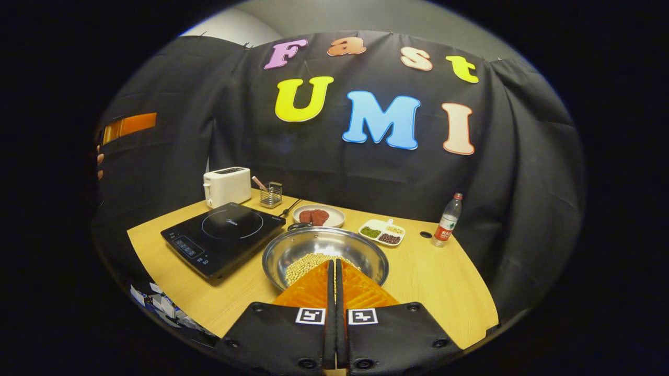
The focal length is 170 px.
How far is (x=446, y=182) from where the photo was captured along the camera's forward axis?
2.310 ft

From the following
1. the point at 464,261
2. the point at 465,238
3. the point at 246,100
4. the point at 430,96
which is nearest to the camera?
the point at 464,261

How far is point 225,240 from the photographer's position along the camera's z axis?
355 millimetres

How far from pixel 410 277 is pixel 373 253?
136 millimetres

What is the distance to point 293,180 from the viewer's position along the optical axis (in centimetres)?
91.5

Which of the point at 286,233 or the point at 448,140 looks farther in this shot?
the point at 448,140

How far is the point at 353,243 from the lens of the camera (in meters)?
0.453

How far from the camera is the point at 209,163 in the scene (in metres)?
0.885

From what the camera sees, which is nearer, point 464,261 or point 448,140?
point 464,261

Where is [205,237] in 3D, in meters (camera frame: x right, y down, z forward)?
(-0.352, 0.139, 0.338)

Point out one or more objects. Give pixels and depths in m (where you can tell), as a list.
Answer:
- wooden desk (434, 282): 0.337 m
- water bottle (448, 221)
- small wire holder (270, 194)
- divided dish (382, 232): 0.595 m
- pot (325, 248): 0.455 m
- induction cooktop (223, 232): 0.387 m

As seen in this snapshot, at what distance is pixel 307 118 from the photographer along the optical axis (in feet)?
2.631

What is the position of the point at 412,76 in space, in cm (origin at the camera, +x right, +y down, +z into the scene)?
(41.4, -70.6, 63.0)

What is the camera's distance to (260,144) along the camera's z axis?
887 mm

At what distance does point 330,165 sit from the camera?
0.840m

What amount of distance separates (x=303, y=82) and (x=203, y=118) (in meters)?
0.723

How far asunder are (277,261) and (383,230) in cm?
41.6

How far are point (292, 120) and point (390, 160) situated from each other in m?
0.563
